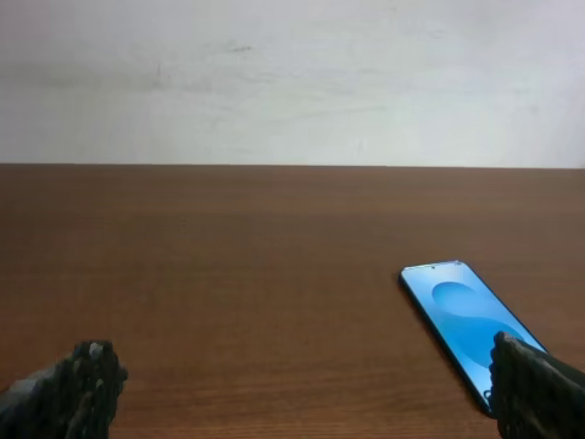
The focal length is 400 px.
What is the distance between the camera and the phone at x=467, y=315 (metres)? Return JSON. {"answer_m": 0.338}
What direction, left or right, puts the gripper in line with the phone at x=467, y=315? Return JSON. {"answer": "right"}
